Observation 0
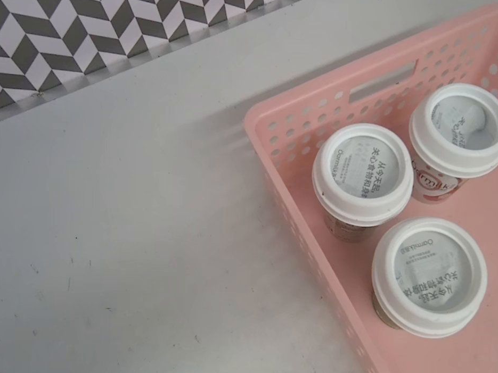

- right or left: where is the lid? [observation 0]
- Right
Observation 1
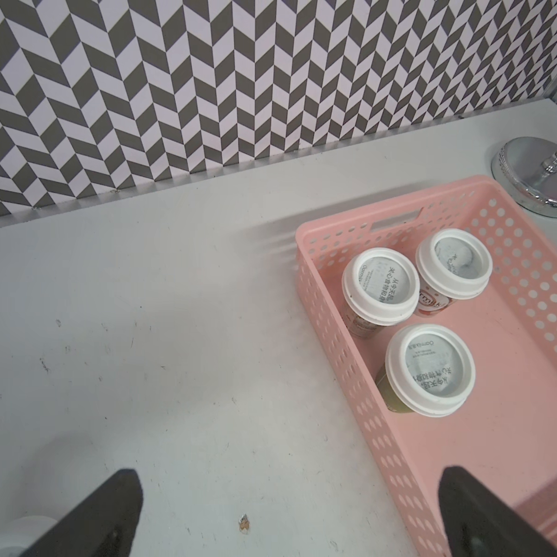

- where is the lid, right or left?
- Right
